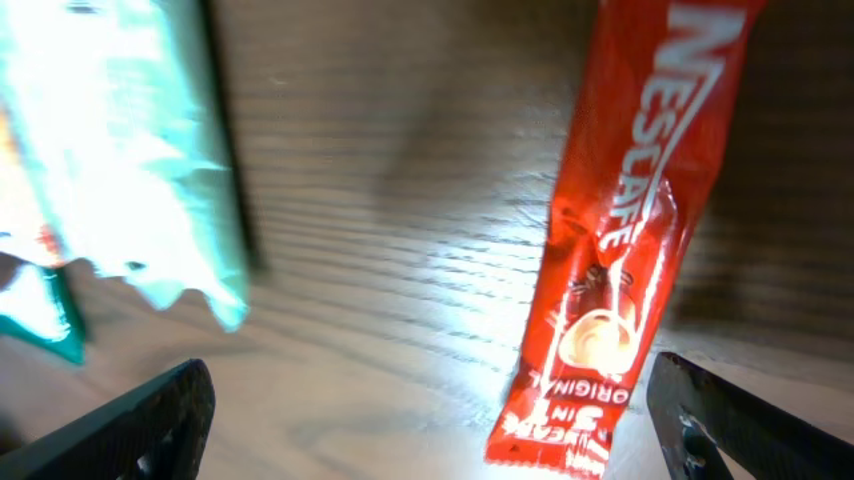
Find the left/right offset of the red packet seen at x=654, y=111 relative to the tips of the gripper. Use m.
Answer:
Something like 0.040 m right.
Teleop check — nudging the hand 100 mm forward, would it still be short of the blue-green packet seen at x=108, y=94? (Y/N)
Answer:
N.
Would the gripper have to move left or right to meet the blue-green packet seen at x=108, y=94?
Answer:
Left for the blue-green packet seen at x=108, y=94.
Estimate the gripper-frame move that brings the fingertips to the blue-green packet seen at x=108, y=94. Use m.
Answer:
The gripper should go 0.088 m left, 0.058 m up and 0.053 m forward.
